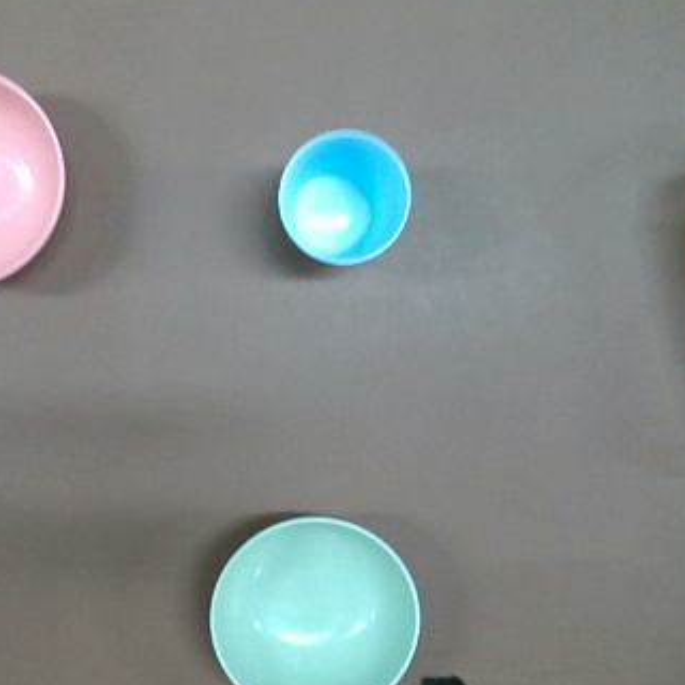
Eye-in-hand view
- true width of the blue bowl located at column 345, row 183: 0.08 m
- lens-to-green bowl located at column 317, row 600 distance: 0.58 m
